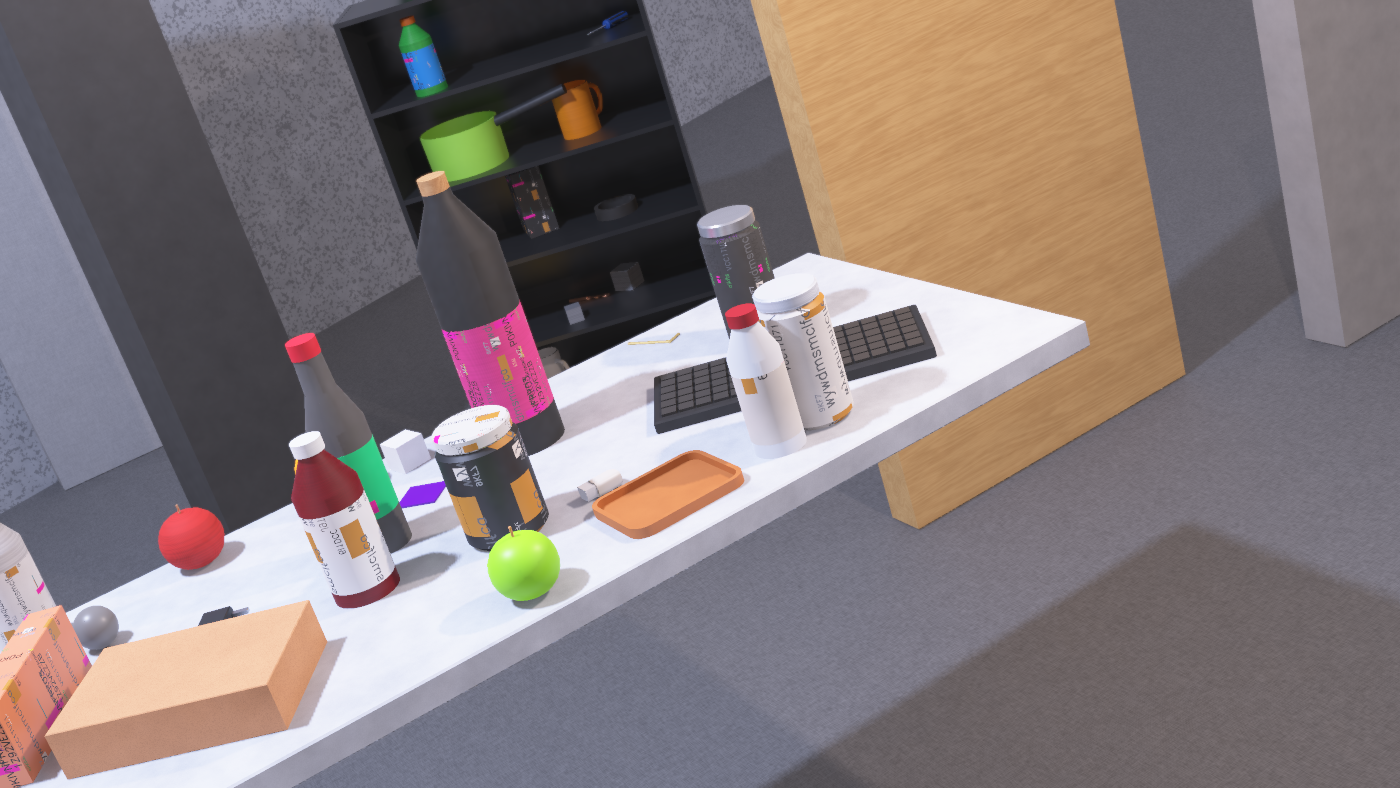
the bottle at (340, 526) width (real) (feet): 0.2
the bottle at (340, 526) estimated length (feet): 0.6
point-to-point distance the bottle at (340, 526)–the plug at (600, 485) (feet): 0.8
